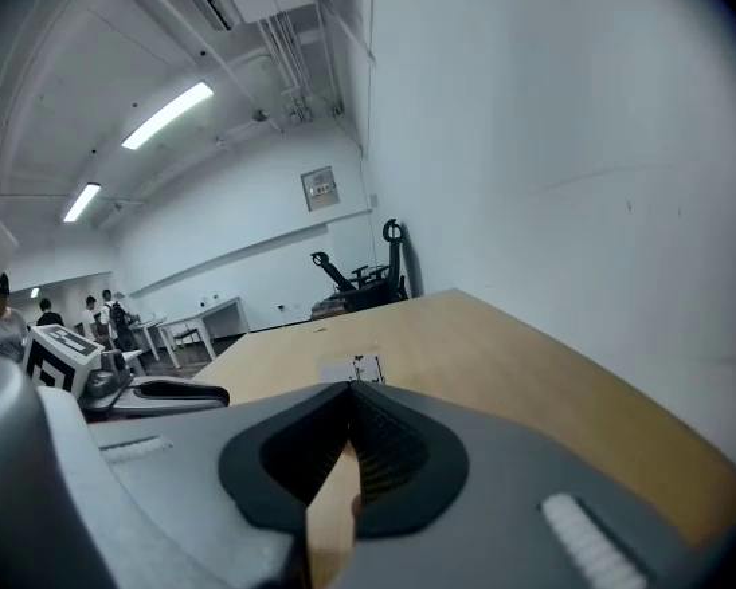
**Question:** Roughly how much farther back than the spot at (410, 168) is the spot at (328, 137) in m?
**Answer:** 1.23 meters

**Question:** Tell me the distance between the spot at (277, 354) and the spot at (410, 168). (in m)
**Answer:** 1.02 meters

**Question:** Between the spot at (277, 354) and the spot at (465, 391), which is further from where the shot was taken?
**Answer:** the spot at (277, 354)

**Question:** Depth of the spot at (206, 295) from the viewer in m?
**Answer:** 2.73 meters

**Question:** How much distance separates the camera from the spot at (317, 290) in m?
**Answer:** 2.77 meters

